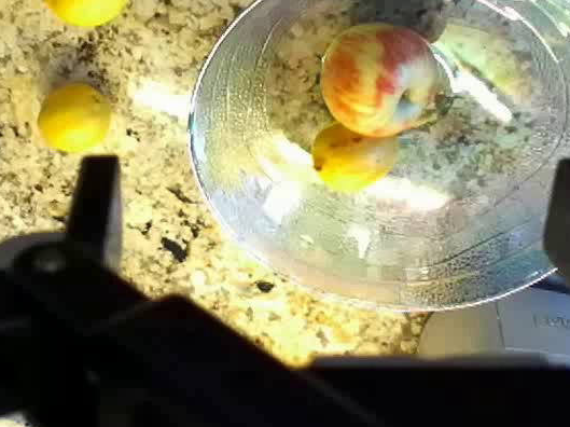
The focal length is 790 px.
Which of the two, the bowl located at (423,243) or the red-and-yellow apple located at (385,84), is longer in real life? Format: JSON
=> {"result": "bowl"}
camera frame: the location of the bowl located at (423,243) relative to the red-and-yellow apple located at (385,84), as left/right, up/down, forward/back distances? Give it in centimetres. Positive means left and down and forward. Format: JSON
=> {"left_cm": -6.1, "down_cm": 12.6, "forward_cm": 12.0}
